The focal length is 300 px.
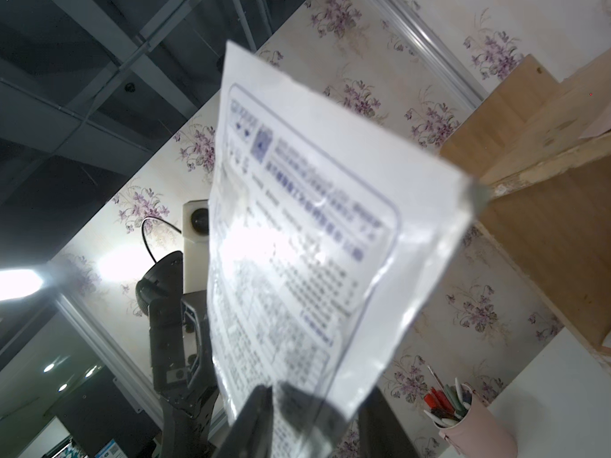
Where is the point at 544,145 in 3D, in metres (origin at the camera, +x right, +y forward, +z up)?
(0.198, 0.245, 0.064)

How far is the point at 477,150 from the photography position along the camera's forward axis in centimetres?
33.8

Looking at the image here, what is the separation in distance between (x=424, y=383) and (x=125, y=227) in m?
0.808

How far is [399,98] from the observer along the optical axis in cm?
73.6

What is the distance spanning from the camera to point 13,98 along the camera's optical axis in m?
1.788

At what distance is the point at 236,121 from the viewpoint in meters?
0.112

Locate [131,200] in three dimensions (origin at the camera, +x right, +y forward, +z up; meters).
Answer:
(-0.425, 0.747, 0.065)

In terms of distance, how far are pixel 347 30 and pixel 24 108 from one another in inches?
84.74

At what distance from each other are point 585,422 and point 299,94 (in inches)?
27.15

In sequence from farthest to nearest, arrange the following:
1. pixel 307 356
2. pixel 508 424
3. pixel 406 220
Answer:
pixel 508 424 → pixel 307 356 → pixel 406 220

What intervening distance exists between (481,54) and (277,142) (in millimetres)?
745

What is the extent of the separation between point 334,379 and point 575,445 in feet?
2.088

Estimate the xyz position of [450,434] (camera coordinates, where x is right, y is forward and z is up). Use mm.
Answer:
(260, 533, -342)

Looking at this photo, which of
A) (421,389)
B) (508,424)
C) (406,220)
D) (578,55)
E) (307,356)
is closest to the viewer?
(406,220)

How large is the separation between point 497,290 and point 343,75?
2.021 feet

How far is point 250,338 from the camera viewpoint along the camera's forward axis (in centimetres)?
11.9

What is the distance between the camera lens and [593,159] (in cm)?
19.4

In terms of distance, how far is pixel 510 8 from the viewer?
529 mm

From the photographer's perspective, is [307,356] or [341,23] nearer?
[307,356]

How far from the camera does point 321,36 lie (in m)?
0.743

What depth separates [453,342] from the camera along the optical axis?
2.374 feet

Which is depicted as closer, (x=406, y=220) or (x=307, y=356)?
(x=406, y=220)

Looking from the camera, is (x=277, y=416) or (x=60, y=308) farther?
(x=60, y=308)
